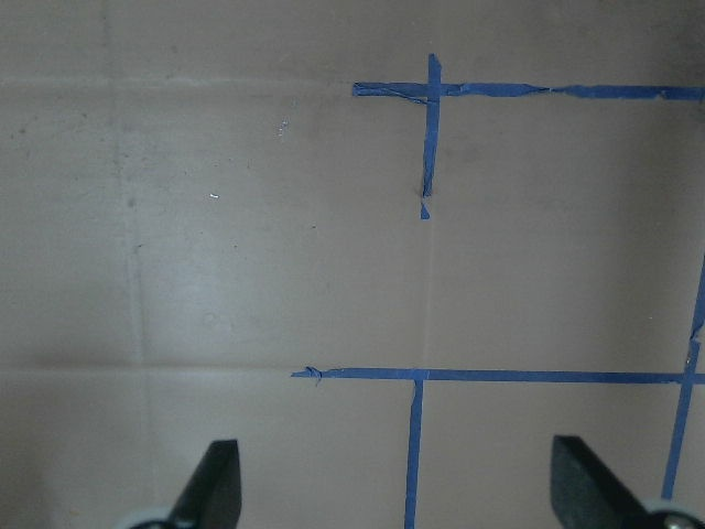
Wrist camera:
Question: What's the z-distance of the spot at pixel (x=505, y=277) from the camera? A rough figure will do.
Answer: 43 cm

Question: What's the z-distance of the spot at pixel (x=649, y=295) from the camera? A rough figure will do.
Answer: 44 cm

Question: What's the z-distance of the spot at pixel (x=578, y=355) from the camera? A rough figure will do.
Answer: 45 cm

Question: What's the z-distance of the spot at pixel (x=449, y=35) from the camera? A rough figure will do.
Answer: 39 cm

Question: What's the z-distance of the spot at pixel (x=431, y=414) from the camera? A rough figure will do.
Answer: 46 cm

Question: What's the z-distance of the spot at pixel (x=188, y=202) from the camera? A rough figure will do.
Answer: 42 cm

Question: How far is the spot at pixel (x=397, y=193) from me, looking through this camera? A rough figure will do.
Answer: 42 cm

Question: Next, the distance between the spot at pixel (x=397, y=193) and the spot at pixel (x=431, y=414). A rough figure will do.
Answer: 20 cm

